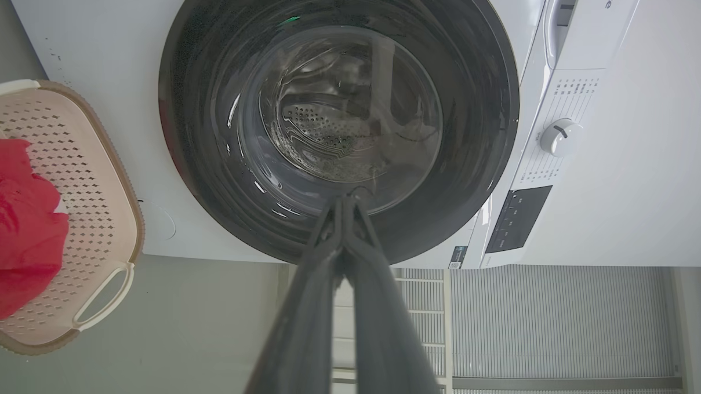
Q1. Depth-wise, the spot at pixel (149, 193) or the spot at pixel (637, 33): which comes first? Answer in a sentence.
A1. Of the spot at pixel (149, 193) and the spot at pixel (637, 33), the camera is closer to the spot at pixel (637, 33).

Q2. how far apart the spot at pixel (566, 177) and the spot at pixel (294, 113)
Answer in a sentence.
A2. The spot at pixel (294, 113) lies at a distance from the spot at pixel (566, 177) of about 50.2 centimetres.

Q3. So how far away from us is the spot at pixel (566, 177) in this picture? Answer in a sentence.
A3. In this image, the depth of the spot at pixel (566, 177) is roughly 51.5 centimetres.

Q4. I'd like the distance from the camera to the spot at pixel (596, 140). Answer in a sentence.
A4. The spot at pixel (596, 140) has a depth from the camera of 46.5 centimetres.

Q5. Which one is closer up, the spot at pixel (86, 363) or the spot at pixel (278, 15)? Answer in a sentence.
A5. Weighing the spot at pixel (86, 363) against the spot at pixel (278, 15) for camera distance, the nearer is the spot at pixel (278, 15).

